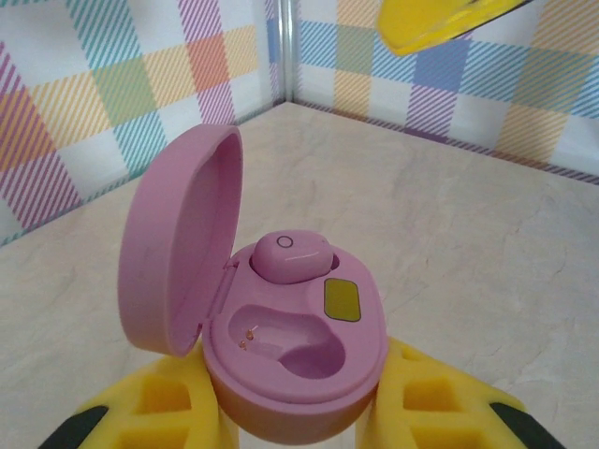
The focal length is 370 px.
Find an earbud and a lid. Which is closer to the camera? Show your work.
Earbud: pixel (287, 256), depth ~ 9.2 cm
Lid: pixel (159, 323), depth ~ 5.9 cm
Comparison: 5.9 < 9.2
Closer: lid
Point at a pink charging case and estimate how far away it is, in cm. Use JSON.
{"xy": [285, 312], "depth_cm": 8.3}
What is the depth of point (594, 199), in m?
0.52
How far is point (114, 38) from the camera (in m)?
0.53
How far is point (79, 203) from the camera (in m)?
0.57
